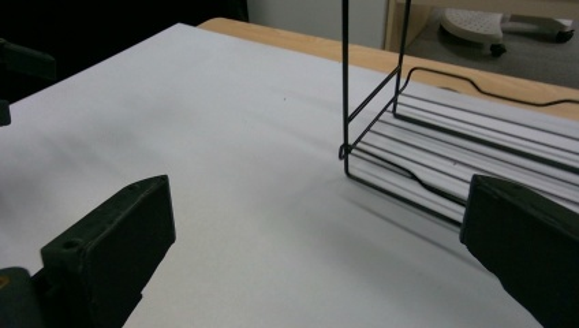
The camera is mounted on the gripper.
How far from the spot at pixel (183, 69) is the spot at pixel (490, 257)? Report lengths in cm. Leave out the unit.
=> 50.8
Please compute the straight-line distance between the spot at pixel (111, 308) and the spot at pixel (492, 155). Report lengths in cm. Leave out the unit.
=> 32.4
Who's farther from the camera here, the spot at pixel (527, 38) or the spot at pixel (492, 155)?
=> spot at pixel (527, 38)
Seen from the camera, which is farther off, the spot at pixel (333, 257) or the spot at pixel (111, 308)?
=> spot at pixel (333, 257)
